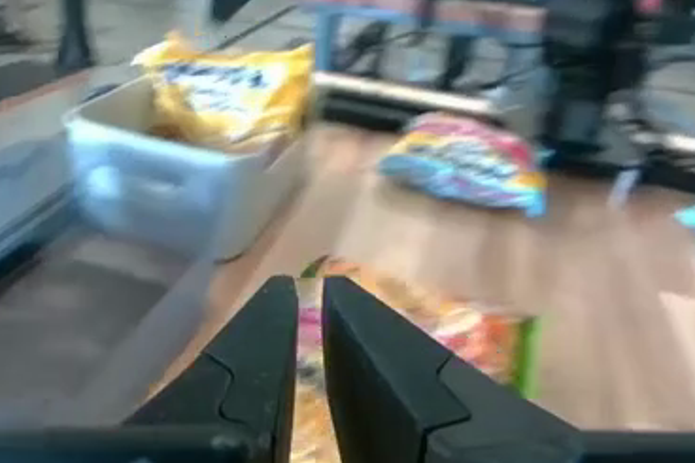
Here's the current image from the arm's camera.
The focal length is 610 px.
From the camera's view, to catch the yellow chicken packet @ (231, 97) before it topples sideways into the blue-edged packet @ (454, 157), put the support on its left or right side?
right
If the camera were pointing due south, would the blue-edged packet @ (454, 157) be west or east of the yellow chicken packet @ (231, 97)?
west
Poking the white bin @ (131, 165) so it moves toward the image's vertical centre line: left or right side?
left
